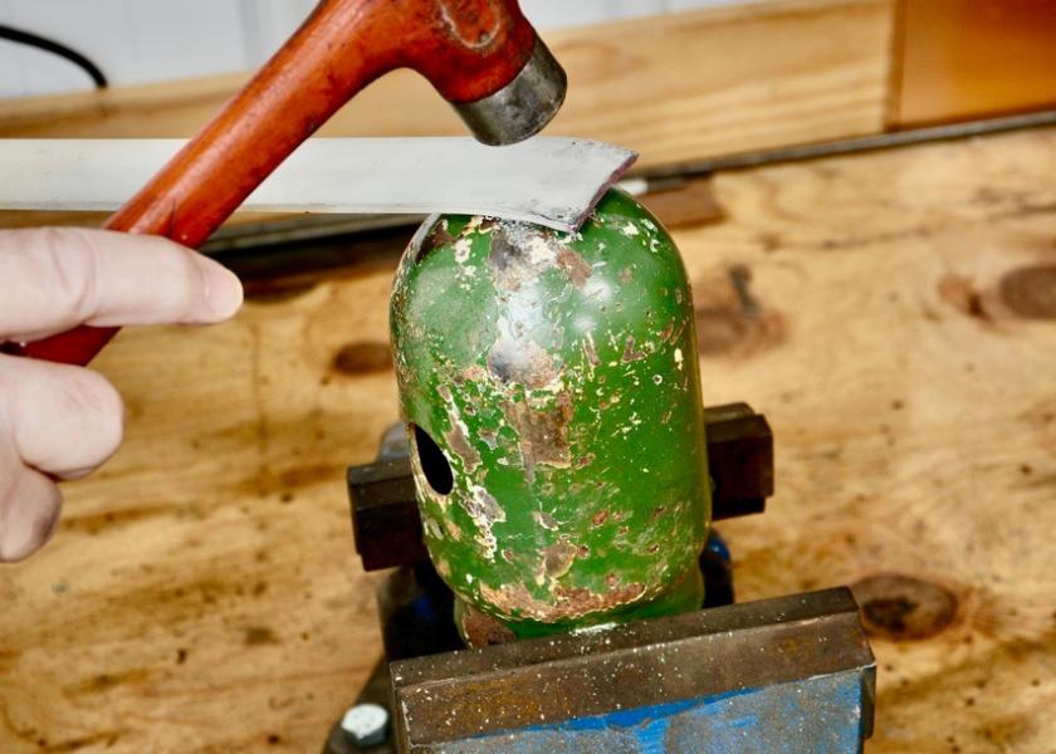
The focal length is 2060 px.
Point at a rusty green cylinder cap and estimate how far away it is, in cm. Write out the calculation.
Position in the image: (553, 417)
Edge pixels: (519, 225), (591, 625)
Size in the image = √((591 − 519)² + (625 − 225)²) = 406 px
Actual size ≈ 10.8 cm
Depth = focal length × actual size / size in the image = 2060 × 10.8 / 406 = 54.8 cm
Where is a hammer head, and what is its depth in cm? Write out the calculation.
Position in the image: (518, 102)
Edge pixels: (475, 136), (561, 68)
Size in the image = √((561 − 475)² + (136 − 68)²) = 110 px
Actual size ≈ 2.8 cm
Depth = focal length × actual size / size in the image = 2060 × 2.8 / 110 = 52.4 cm
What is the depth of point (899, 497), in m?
0.76
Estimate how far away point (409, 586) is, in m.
0.67
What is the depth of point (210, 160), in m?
0.52
